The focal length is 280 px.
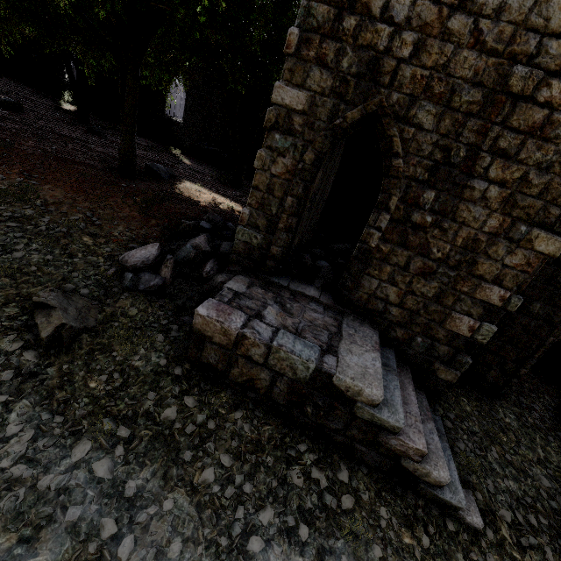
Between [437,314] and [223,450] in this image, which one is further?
[437,314]

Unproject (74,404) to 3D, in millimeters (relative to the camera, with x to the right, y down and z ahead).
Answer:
(-3140, 1895, 4285)

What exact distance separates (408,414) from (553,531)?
352 cm

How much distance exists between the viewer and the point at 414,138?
16.9 feet

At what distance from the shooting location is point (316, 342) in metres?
5.23

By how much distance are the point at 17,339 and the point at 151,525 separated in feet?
12.0

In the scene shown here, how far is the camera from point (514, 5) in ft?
13.9

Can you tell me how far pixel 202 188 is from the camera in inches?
489

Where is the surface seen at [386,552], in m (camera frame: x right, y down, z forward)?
(1.57, 4.05, 4.18)

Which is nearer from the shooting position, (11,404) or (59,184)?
(11,404)

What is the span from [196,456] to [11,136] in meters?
11.9

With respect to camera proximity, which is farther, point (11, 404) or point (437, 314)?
point (437, 314)

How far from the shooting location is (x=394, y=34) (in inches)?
186

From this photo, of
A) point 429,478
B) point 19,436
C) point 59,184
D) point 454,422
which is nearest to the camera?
point 19,436

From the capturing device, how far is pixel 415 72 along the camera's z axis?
4.81 m

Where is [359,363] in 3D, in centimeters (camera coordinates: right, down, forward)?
(142, 149, 503)

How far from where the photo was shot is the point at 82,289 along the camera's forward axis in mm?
5816

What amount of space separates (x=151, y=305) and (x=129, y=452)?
115 inches

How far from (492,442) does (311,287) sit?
5.38m

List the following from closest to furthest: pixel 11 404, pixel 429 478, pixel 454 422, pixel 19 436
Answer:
pixel 19 436 < pixel 11 404 < pixel 429 478 < pixel 454 422

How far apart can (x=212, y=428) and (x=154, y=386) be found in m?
1.25

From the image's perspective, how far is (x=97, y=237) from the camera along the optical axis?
23.3 feet

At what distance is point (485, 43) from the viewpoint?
14.6ft
